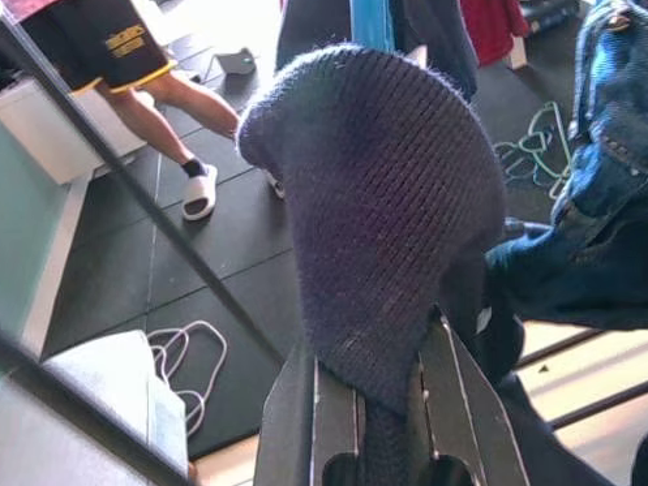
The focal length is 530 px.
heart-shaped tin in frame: false
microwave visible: false
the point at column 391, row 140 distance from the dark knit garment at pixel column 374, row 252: 1.7 cm
